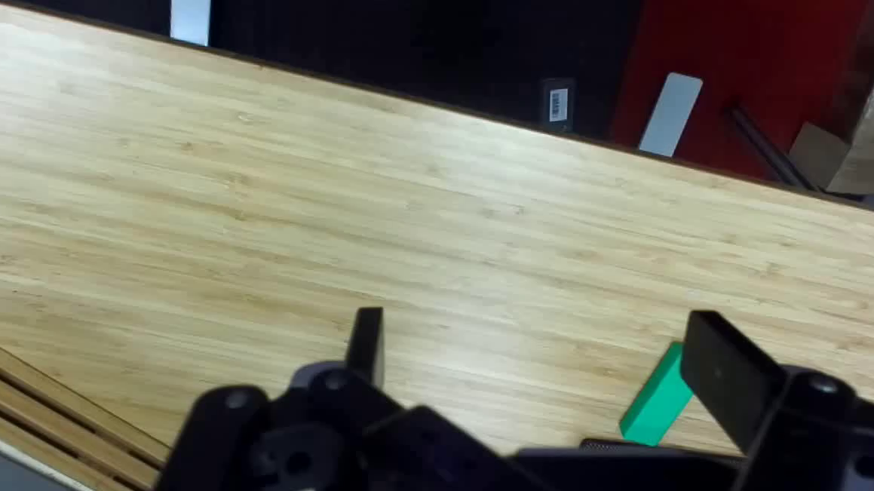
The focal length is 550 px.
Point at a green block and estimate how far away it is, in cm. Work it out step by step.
Location: (663, 398)
Opposite edges: (644, 385), (681, 410)
Apparent size = sqrt((681 - 644)^2 + (410 - 385)^2) = 45 px
True size ≈ 3.3 cm
Distance = focal length * true size / apparent size = 550 * 3.3 / 45 = 40.3 cm
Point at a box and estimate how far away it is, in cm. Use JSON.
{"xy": [851, 157], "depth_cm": 121.5}
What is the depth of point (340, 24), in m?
1.219
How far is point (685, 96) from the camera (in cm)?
128.2
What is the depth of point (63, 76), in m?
0.347
